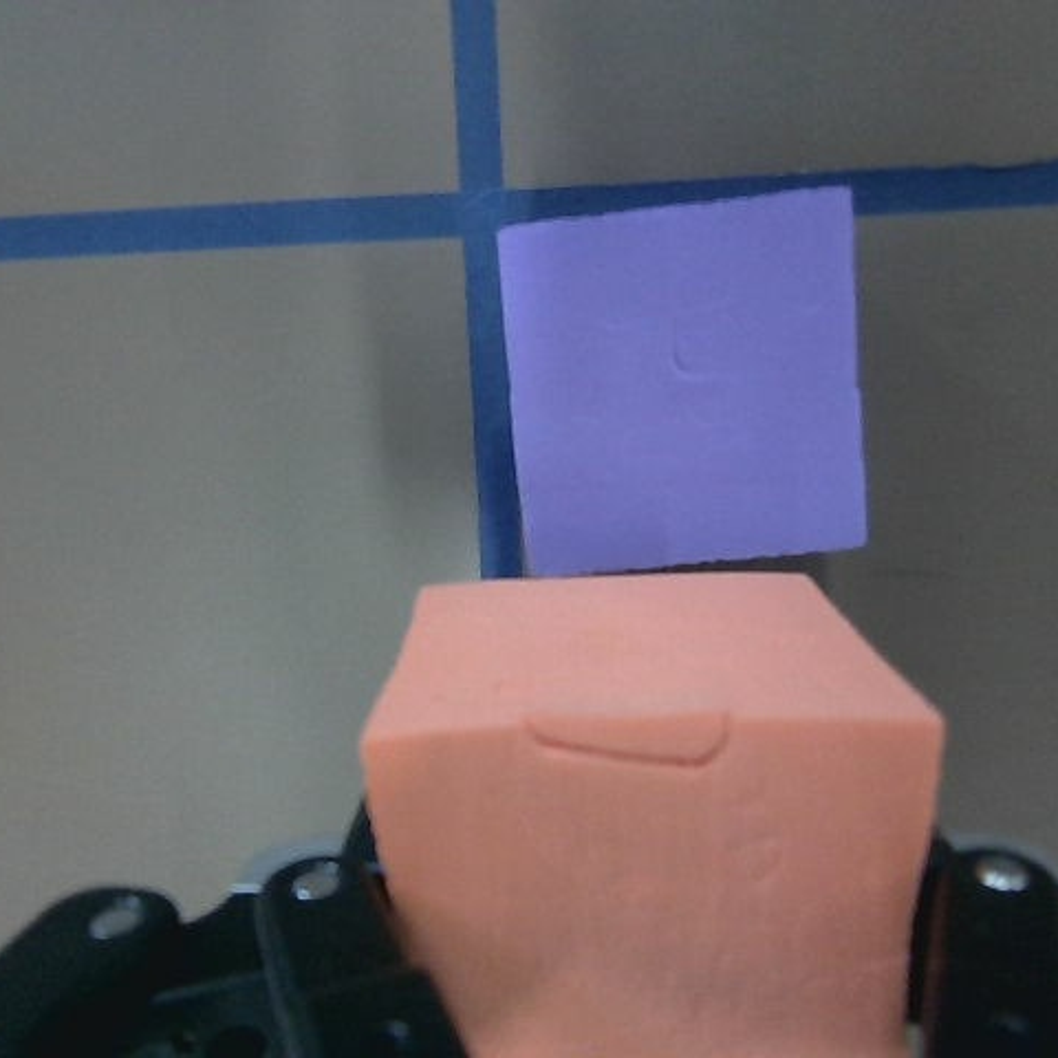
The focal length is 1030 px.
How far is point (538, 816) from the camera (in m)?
0.113
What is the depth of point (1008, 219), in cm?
22.3
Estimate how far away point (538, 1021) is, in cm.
11.8
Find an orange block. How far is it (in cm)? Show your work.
Position in the image: (655, 787)
Endpoints: (373, 815), (933, 815)
Apparent span = 933 - 373 = 560 px
Physical span ≈ 6.1 cm
Depth = focal length × physical span / apparent span = 1030 × 6.1 / 560 = 11.2 cm
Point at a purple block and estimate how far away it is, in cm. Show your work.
Position in the image: (679, 336)
Endpoints: (672, 208), (705, 561)
Apparent span = √((705 - 672)² + (561 - 208)²) = 355 px
Physical span ≈ 5.9 cm
Depth = focal length × physical span / apparent span = 1030 × 5.9 / 355 = 17.1 cm
